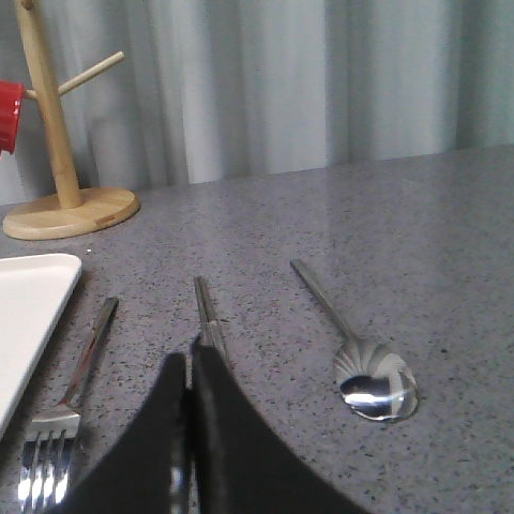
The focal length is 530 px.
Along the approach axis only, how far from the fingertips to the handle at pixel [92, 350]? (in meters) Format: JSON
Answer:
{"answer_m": 0.181}
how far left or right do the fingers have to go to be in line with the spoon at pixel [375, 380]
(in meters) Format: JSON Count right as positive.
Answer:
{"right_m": 0.089}
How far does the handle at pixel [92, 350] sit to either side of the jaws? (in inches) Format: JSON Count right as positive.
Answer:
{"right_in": -2.3}
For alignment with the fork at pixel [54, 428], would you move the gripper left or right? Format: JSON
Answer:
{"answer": "left"}
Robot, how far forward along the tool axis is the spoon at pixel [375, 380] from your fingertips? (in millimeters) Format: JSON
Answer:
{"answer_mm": 120}
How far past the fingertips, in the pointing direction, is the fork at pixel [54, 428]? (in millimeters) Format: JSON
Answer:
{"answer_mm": 102}
